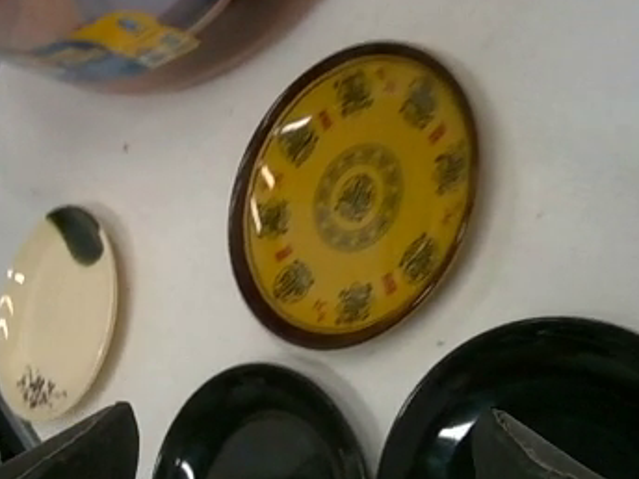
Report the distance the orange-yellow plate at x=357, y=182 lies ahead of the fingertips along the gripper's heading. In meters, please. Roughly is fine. Approximately 0.21 meters
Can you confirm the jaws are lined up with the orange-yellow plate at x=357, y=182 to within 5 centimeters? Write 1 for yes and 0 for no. 0
